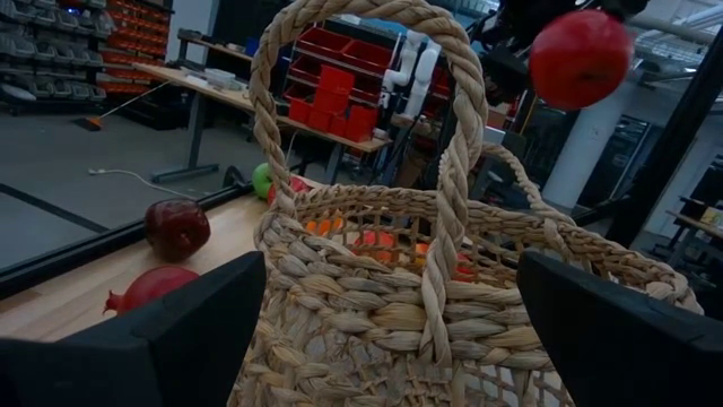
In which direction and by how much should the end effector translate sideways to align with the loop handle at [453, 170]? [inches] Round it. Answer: Should be 1 inch to the right.
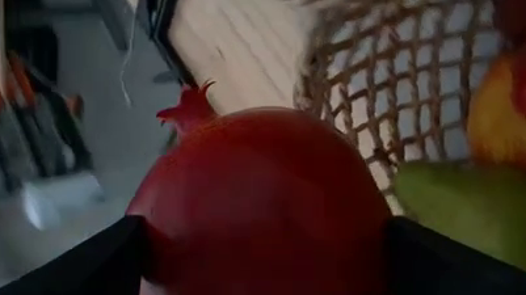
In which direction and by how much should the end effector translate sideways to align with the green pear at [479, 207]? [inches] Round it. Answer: Should be 5 inches to the right.
